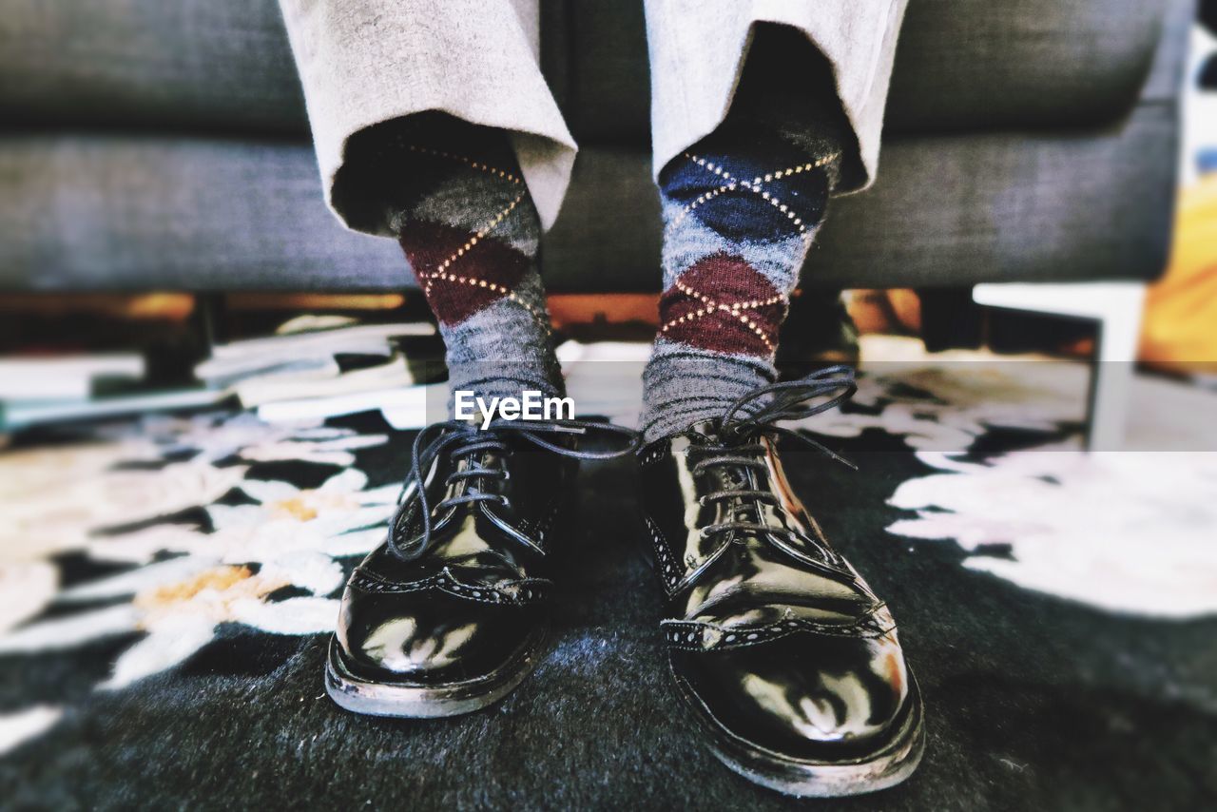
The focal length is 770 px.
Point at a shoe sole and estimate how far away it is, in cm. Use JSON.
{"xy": [820, 772], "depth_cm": 30.5}
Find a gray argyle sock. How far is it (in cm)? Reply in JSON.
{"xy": [739, 238], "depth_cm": 46.6}
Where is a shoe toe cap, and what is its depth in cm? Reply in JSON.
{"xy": [802, 693], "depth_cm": 31.7}
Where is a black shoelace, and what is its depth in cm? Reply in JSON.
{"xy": [474, 472], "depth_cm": 41.9}
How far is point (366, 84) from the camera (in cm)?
42.1
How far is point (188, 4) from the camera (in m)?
0.661
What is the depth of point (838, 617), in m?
0.346
